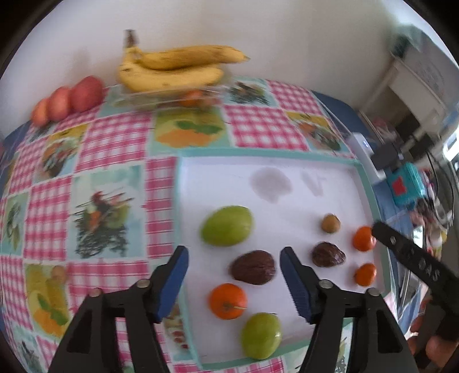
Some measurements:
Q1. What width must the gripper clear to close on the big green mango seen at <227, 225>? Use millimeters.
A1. 51 millimeters

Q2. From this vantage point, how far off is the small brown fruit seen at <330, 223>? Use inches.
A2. 7.5 inches

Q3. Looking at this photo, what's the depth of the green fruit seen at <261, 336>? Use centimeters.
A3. 12.1 centimeters

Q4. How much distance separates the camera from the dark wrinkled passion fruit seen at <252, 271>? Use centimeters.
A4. 15.2 centimeters

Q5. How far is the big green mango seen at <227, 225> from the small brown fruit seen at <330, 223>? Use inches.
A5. 5.1 inches

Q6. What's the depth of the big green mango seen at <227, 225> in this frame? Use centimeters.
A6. 15.5 centimeters

